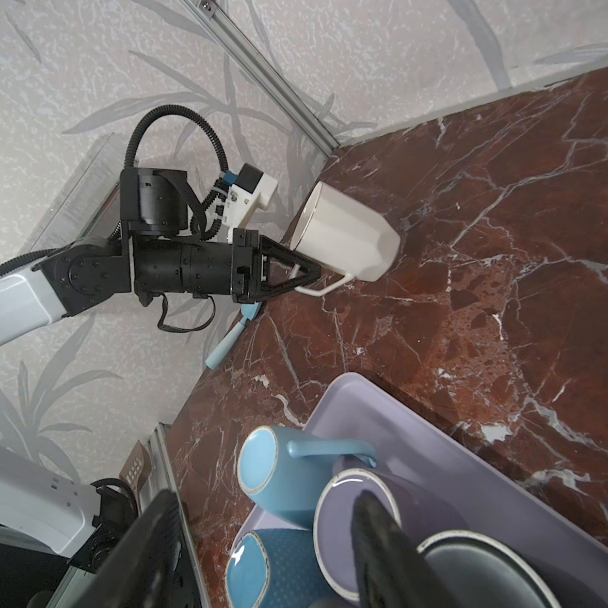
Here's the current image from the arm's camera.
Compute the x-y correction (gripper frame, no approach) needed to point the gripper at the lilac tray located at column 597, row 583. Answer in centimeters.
20 cm to the right and 14 cm down.

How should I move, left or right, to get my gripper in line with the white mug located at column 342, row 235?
Right.

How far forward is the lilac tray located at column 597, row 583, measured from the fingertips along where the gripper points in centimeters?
Around 5 cm.

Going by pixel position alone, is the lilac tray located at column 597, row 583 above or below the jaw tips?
Below.

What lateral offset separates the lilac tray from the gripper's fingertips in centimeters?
20 cm to the right.

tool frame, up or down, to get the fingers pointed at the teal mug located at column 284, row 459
Down.

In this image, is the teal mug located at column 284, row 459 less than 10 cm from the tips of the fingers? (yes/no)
No.

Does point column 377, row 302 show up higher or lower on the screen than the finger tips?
Higher.

